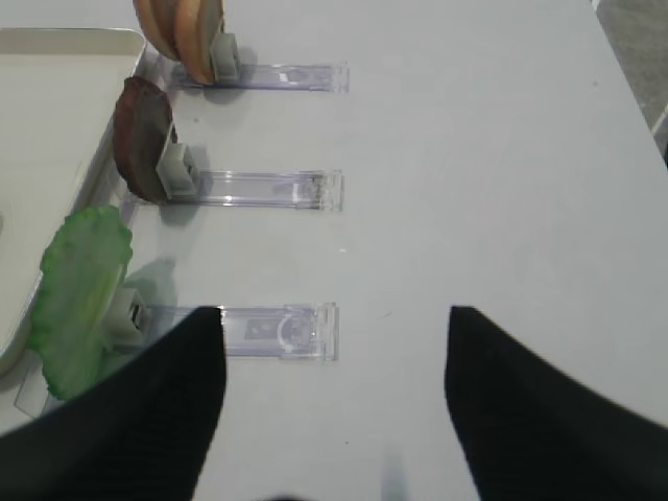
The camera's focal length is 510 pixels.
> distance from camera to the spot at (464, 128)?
46.1 cm
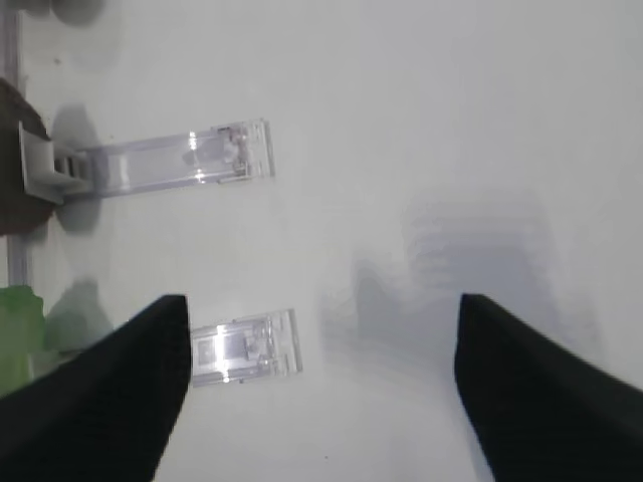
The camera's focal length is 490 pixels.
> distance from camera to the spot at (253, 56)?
33.4 cm
